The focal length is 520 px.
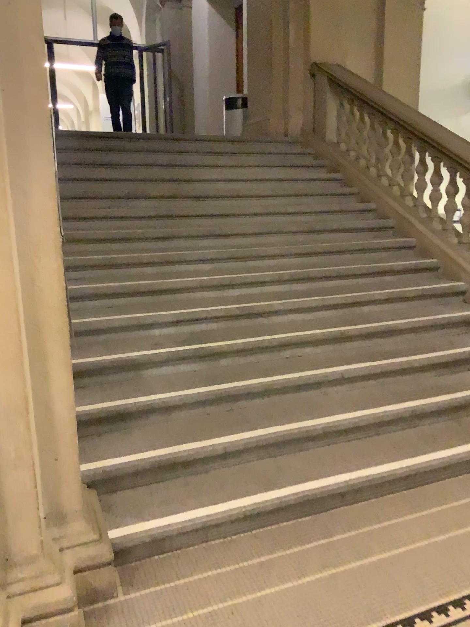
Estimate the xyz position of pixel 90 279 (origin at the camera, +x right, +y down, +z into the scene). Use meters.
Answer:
(-1.01, -0.19, 3.65)

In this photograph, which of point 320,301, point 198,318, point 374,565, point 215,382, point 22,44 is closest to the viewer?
point 22,44

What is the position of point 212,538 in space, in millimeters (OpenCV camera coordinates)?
(-95, 1049, 2350)

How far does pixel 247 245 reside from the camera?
14.4 feet

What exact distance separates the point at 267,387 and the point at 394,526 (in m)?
1.01

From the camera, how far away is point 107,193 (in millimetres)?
4547

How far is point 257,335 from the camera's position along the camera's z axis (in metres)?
3.44

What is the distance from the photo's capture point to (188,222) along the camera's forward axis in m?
4.52

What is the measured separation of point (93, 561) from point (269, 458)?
103 cm

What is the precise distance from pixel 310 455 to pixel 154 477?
0.82m

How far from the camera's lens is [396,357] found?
3.48 meters

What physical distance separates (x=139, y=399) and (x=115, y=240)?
165 centimetres

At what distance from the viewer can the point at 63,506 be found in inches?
77.5

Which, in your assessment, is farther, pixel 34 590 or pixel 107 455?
pixel 107 455

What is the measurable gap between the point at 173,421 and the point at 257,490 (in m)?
0.59

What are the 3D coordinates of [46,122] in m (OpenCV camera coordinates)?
(-0.61, -0.60, 1.70)

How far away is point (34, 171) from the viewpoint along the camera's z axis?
5.63 ft

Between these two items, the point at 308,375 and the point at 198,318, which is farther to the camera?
the point at 198,318

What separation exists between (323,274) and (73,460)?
2.70 metres

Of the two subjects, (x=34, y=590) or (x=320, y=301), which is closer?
(x=34, y=590)

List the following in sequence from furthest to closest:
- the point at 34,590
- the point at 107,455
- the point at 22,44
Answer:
the point at 107,455 > the point at 34,590 > the point at 22,44

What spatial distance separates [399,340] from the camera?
364 cm

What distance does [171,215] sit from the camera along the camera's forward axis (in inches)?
179
